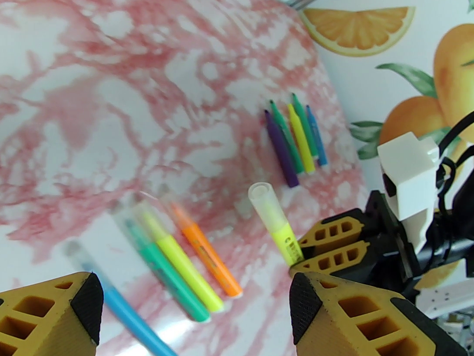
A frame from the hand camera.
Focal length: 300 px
If the rule is 'grab the yellow pen at column 147, row 217 unless it is closer to the camera than the green pen at column 278, row 117', should the yellow pen at column 147, row 217 be grabbed? Answer: No
To stop the yellow pen at column 147, row 217 from being pushed sideways into the purple felt-tip pen at column 276, row 136, which side of the yellow pen at column 147, row 217 should a stopper go on, left or right, as the camera sees it? Answer: Right
To slide the purple felt-tip pen at column 276, row 136 horizontally in the image until it touches the yellow pen at column 147, row 217, which way does the purple felt-tip pen at column 276, row 136 move, right or left? Answer: Left
Suppose the image is rotated 180 degrees. Which of the yellow pen at column 147, row 217 or the purple felt-tip pen at column 276, row 136 would end up nearer the top edge? Answer: The yellow pen
Would a camera move just long enough to touch the green pen at column 278, row 117 be too short to touch the yellow pen at column 147, row 217? Answer: No
Gripper shoves the green pen at column 278, row 117 sideways, camera view: which way does it go, right or left? Answer: Right
